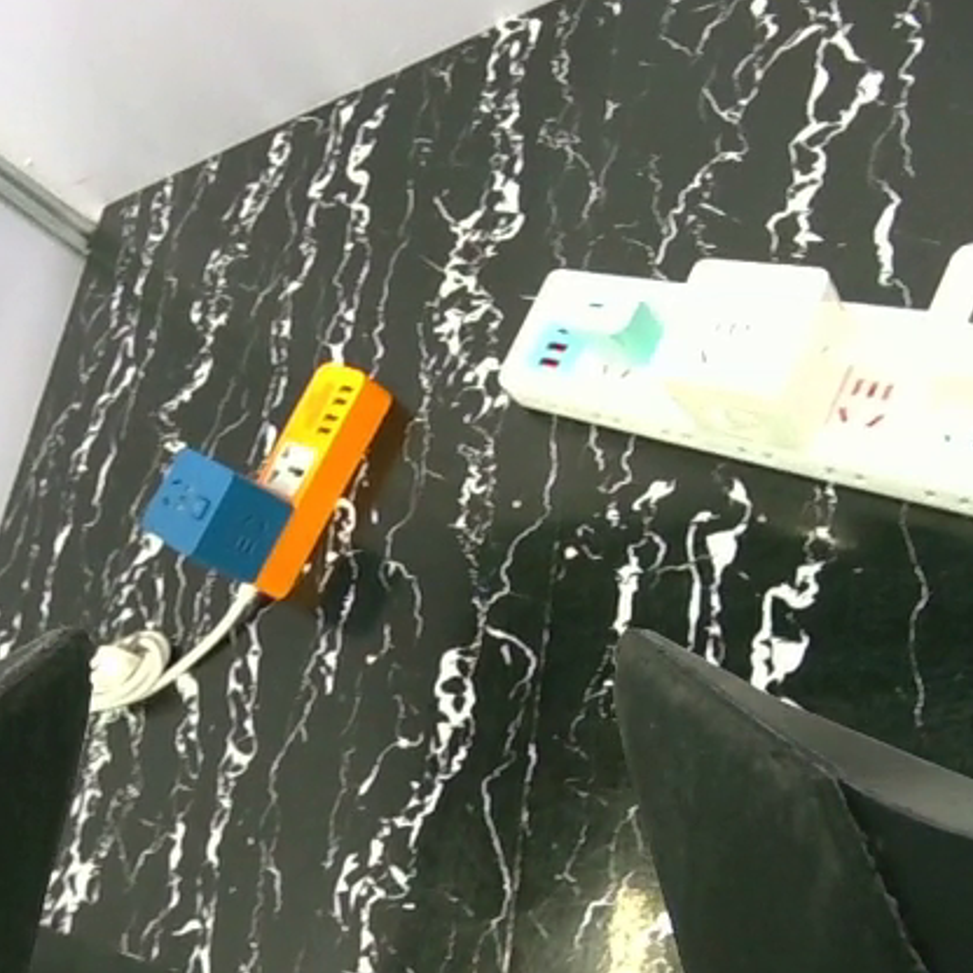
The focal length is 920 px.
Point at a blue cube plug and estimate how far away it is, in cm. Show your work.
Location: (223, 520)
Endpoints: (160, 488), (273, 544)
Size in pixels = sqrt((273 - 160)**2 + (544 - 488)**2) = 126 px
Actual size ~ 8.0 cm
Depth = focal length * actual size / size in pixels = 920 * 8.0 / 126 = 58.4 cm
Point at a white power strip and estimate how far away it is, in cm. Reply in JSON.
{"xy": [955, 408], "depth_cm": 36.3}
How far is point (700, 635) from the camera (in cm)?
43.7
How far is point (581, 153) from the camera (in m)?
0.600
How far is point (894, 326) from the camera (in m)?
0.401
